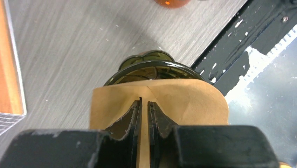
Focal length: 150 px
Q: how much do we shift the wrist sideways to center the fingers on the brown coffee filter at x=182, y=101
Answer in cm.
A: It's 3.1 cm right.
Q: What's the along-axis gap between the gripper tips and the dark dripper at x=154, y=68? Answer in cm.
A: Approximately 0.7 cm.
